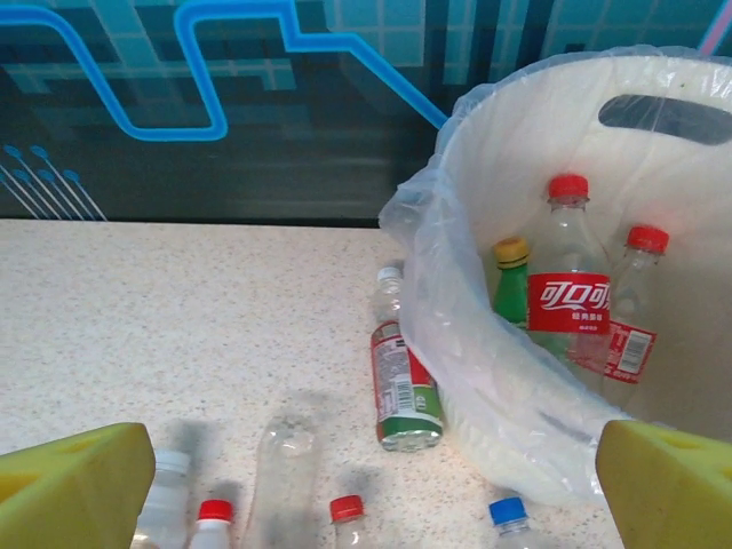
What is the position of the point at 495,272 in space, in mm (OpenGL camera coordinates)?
(124, 6, -434)

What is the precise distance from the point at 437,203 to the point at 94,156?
20.37 inches

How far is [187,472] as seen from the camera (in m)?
0.425

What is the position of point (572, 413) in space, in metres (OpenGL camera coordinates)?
(0.091, -0.060, -0.198)

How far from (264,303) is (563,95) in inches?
15.67

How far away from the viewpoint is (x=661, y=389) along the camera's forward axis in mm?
408

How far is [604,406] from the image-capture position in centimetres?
17.9

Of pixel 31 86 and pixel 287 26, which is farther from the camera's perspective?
pixel 31 86

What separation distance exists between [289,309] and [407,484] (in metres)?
0.243

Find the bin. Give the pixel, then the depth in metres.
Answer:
[703,309], 0.370 metres

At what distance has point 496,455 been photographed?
0.363 metres

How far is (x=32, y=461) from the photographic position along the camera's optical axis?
0.072m

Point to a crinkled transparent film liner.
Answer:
(456, 332)

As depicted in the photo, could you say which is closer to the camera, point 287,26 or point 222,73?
point 287,26

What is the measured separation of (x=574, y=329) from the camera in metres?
0.331

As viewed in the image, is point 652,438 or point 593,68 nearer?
point 652,438

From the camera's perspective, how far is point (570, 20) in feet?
1.242

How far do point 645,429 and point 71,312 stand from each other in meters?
0.654

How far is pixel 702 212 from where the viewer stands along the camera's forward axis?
0.349m
